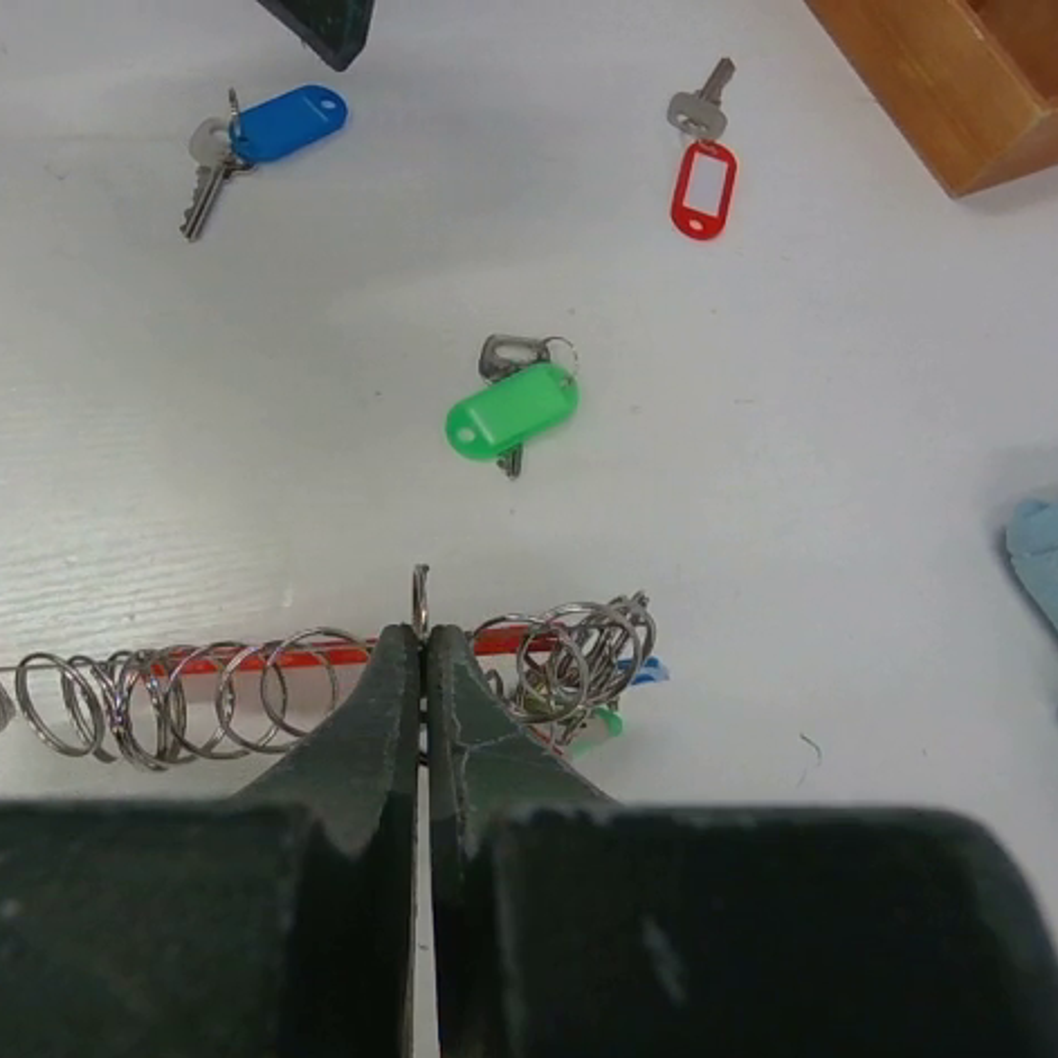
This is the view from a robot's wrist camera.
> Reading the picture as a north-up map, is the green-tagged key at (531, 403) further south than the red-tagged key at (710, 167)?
yes
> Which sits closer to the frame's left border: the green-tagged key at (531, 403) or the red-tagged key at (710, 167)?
the green-tagged key
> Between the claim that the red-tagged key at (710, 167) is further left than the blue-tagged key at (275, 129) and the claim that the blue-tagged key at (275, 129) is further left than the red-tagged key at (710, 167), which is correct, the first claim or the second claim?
the second claim
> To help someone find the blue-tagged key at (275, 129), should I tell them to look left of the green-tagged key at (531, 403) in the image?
yes
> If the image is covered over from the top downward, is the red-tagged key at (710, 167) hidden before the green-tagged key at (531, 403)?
yes
